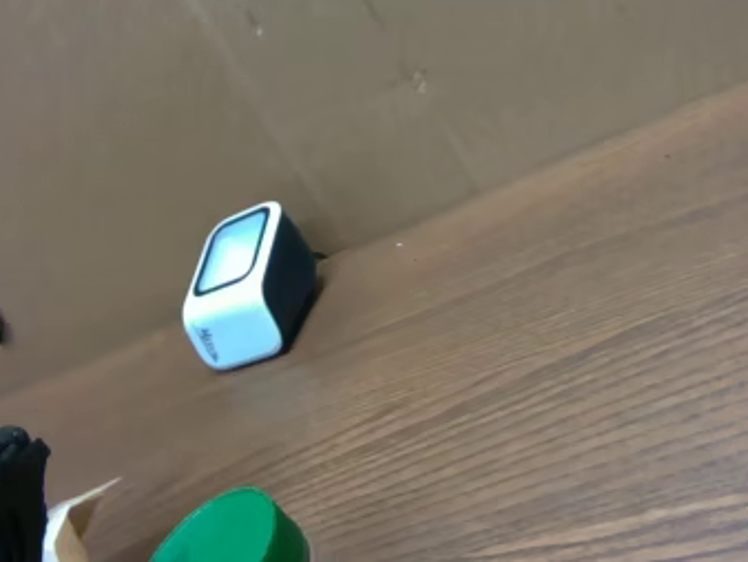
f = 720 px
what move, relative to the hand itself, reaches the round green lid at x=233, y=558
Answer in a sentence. I can touch the round green lid at x=233, y=558 with my fingertips by moving 7.2cm to the left, 16.3cm down and 11.8cm forward.
